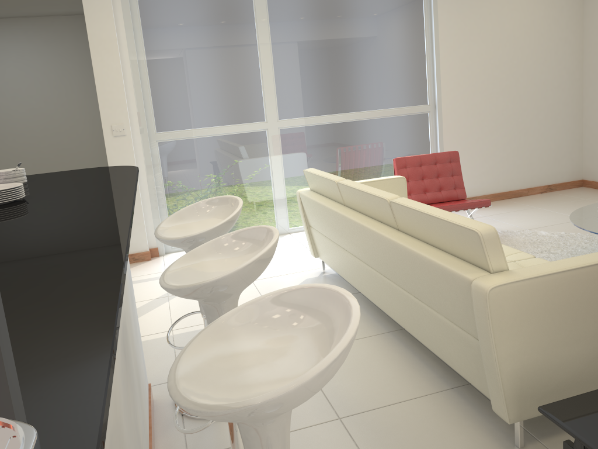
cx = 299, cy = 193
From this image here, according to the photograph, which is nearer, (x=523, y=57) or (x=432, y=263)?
(x=432, y=263)

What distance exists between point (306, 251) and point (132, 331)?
3.01m

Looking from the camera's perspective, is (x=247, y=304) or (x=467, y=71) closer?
(x=247, y=304)

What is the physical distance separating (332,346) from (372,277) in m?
2.02

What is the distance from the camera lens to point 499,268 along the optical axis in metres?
2.02

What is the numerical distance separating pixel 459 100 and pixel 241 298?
3.72m

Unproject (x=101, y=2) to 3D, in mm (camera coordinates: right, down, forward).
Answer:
(-1850, -1788, 4838)

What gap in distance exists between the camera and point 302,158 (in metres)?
5.78

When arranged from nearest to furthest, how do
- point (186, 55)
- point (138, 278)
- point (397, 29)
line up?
point (138, 278), point (186, 55), point (397, 29)

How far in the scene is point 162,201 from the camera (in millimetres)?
5407

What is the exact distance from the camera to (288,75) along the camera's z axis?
560 centimetres

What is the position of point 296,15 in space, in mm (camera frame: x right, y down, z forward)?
(-22, -1906, 5529)

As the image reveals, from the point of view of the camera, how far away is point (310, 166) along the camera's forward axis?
5822 mm

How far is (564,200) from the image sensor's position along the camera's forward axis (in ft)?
20.3

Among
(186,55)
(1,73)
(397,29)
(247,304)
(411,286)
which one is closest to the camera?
(247,304)

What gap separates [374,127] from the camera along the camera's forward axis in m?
5.97

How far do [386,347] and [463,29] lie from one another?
4.35m

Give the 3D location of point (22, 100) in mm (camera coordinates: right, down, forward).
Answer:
(-4552, -1531, 8511)

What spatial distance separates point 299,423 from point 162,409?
2.39 ft

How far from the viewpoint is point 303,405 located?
8.33ft

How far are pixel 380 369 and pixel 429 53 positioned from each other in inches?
168

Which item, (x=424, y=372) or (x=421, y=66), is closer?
(x=424, y=372)

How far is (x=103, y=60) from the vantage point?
4920 millimetres
